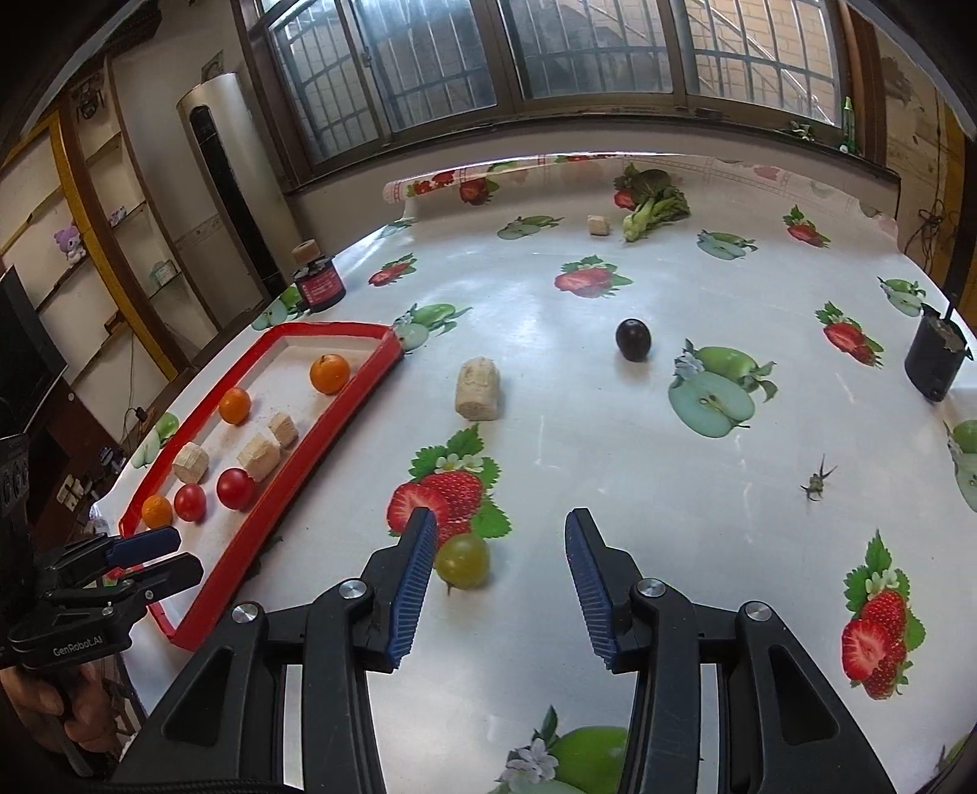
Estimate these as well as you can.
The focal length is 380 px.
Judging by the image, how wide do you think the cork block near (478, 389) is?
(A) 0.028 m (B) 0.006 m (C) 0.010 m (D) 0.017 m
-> A
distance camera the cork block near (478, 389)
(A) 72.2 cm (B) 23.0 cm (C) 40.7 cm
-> B
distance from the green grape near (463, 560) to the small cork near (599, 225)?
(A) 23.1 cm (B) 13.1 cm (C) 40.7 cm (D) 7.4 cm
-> C
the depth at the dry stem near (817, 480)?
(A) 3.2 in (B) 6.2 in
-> B
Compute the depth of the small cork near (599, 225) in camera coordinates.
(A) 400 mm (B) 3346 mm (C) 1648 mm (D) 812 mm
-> A
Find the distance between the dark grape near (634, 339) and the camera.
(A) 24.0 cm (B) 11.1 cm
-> A
